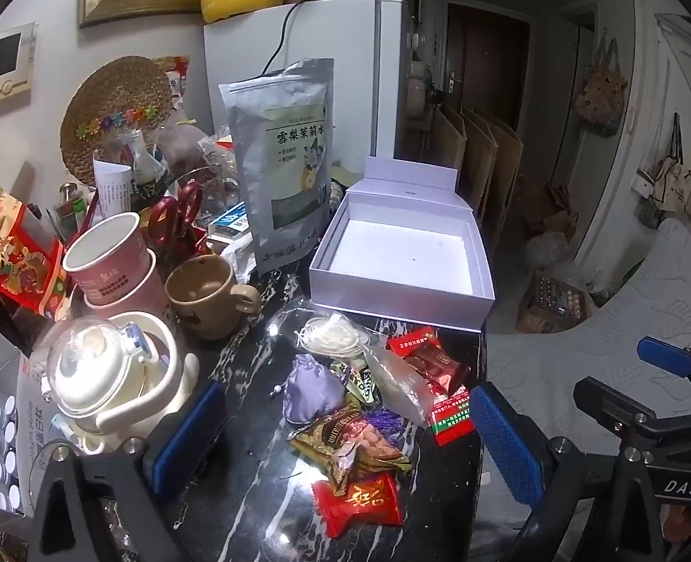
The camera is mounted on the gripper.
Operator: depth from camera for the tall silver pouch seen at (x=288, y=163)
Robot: The camera is 355 mm from the tall silver pouch seen at (x=288, y=163).
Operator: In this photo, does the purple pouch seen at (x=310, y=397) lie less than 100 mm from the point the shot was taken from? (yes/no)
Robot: no
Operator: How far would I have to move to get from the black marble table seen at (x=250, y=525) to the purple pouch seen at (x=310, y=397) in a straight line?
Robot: Approximately 135 mm.
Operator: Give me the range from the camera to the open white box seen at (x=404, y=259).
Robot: Roughly 446 mm.
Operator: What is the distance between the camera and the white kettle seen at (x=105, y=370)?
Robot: 131 mm or so.
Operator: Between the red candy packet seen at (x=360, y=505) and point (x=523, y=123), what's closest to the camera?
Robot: The red candy packet seen at (x=360, y=505) is in front.
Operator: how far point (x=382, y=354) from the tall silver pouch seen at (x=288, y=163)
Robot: Looks like 259 mm.
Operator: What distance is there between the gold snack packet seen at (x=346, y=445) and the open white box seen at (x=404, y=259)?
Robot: Somewhere around 305 mm.
